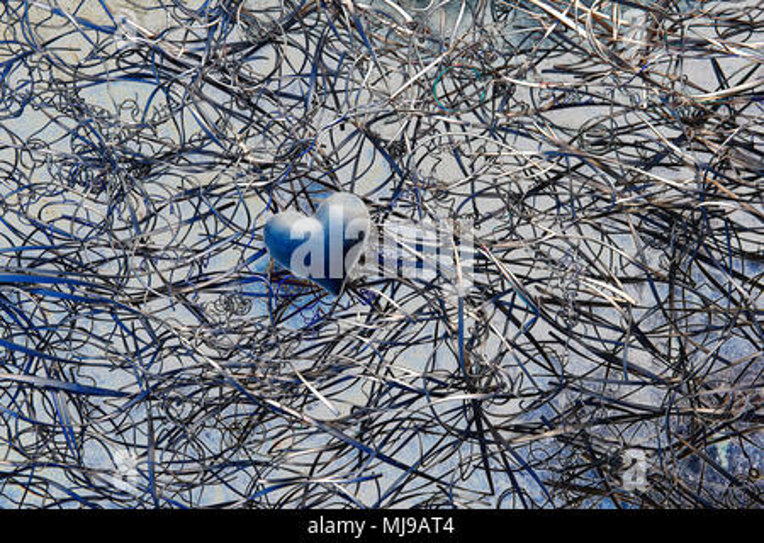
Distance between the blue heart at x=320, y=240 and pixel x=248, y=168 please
About 3.4 inches apart.
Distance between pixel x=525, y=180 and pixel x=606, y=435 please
About 5.6 inches apart.
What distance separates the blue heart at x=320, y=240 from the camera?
Estimated at 17.4 inches.
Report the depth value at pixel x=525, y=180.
Maybe 20.0 inches.
